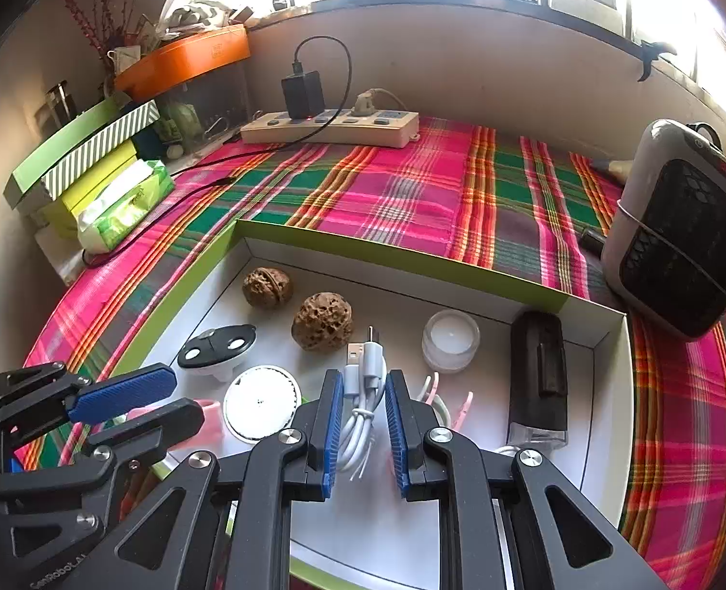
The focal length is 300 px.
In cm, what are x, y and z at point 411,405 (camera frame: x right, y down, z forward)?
(1.6, 3.7, 9.2)

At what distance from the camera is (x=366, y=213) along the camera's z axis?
226mm

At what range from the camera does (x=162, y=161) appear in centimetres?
42.0

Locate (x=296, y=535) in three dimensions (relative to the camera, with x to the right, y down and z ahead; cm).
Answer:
(-2.9, 10.4, 9.5)

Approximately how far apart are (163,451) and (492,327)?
163 millimetres

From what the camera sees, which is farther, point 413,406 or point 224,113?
point 224,113

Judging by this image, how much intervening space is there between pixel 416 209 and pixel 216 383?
0.187m

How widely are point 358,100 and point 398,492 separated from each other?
396 millimetres

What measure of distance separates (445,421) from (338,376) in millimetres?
52

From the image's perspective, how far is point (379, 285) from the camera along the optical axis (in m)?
0.168

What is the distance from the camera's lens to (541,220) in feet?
0.696

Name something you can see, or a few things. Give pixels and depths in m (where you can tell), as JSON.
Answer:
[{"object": "grey heater", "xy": [676, 232]}, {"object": "coiled white USB cable", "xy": [363, 396]}, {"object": "white power strip", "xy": [332, 126], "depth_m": 0.318}]

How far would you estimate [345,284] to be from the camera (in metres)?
0.176

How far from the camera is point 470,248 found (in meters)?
0.194

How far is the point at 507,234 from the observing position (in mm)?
201

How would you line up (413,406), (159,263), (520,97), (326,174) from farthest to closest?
1. (520,97)
2. (326,174)
3. (159,263)
4. (413,406)

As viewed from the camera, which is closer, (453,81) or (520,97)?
(520,97)

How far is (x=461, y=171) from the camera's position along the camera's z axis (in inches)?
10.46
